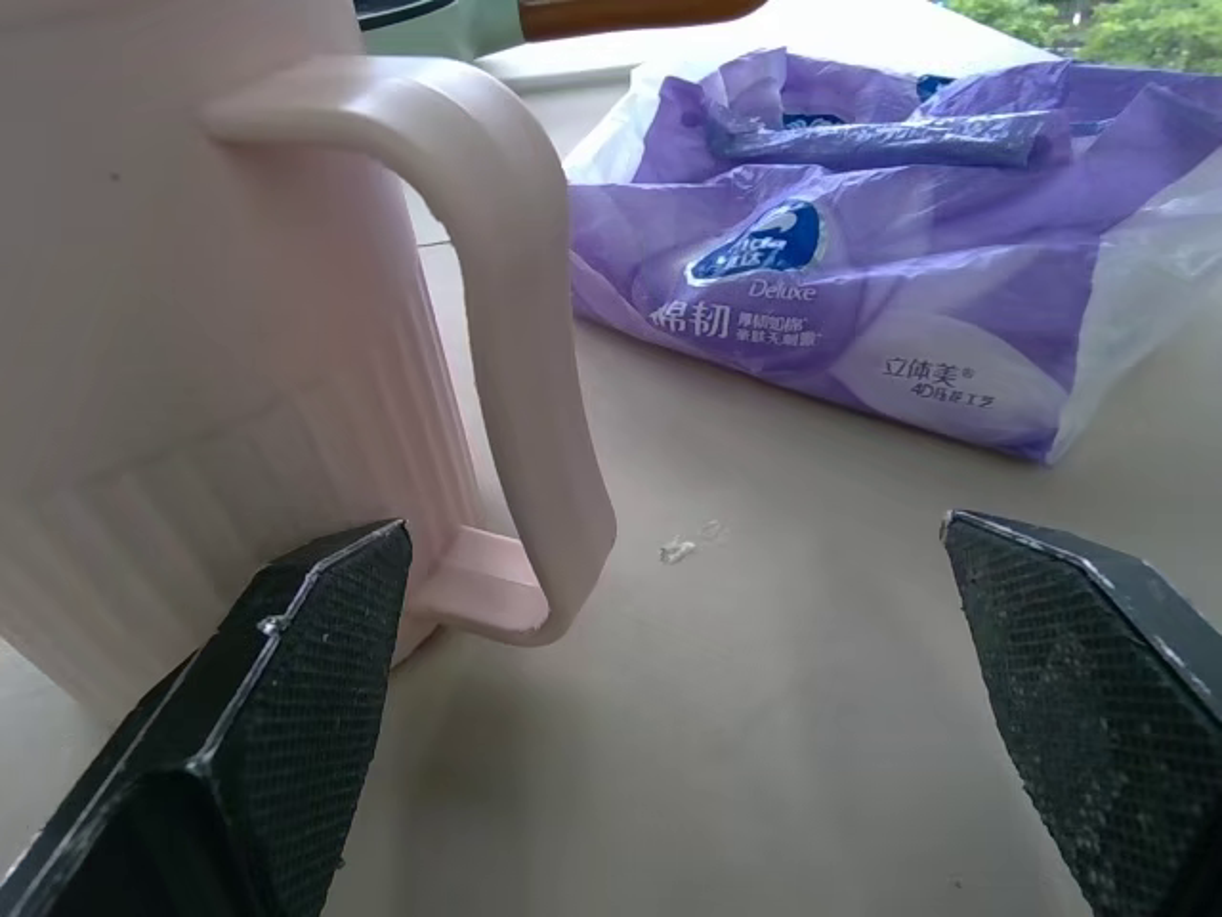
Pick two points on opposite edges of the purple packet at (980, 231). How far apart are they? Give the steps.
True size ≈ 15.4 cm
Endpoints: (590, 133), (1199, 287)
Apparent size = √((1199 - 590)² + (287 - 133)²) = 628 px
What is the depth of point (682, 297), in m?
0.176
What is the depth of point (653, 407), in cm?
17.5
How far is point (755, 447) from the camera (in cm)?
15.9
